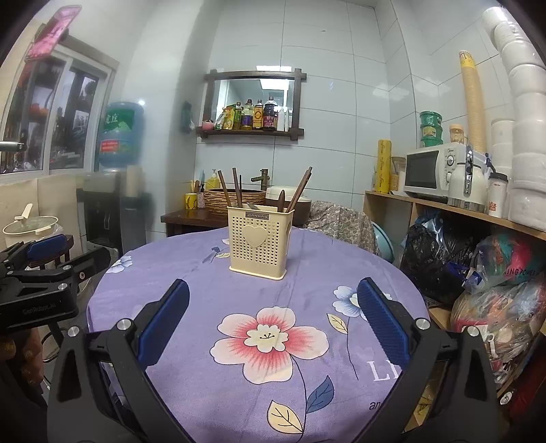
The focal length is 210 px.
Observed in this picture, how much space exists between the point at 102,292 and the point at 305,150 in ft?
4.63

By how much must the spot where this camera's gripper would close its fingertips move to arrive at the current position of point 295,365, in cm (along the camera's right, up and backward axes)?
(2.8, -14.9, -8.9)

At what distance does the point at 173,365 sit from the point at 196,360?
1.27 inches

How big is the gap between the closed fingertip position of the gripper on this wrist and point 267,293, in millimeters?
290

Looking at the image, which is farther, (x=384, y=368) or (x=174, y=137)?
(x=174, y=137)

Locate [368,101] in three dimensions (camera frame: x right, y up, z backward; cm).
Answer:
(73.4, 92.3, -131.0)

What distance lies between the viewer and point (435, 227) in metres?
0.67

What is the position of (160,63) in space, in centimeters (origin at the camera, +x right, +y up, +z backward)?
(-75.0, 104.0, -94.7)

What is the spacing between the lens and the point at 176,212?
1.21 metres

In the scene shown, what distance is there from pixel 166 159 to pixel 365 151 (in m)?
1.36

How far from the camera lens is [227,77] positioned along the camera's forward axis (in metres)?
1.30

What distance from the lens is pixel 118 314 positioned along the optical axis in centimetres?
25.6

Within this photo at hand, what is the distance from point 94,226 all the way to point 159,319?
1.30m

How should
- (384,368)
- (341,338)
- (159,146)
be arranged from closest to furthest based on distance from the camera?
(384,368), (341,338), (159,146)

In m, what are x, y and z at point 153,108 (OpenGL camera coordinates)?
(-0.740, 0.691, -1.011)

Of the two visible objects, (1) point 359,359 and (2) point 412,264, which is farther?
(2) point 412,264

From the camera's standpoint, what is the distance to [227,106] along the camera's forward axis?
1.32m

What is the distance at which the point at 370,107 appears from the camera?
131.9 centimetres

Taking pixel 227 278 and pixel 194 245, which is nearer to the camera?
pixel 227 278

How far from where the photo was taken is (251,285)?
1.392 ft

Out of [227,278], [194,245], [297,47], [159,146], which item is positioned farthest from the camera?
[297,47]

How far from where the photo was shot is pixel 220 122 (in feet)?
4.25

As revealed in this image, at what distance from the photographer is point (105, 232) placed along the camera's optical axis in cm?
89.8

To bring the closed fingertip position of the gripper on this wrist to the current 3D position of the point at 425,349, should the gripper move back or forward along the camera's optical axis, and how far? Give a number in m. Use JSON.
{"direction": "back", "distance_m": 0.081}

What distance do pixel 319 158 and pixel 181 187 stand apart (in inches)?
38.44

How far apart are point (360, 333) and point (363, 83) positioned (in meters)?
1.71

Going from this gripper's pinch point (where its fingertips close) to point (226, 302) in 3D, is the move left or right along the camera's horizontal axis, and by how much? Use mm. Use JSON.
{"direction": "left", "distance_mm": 86}
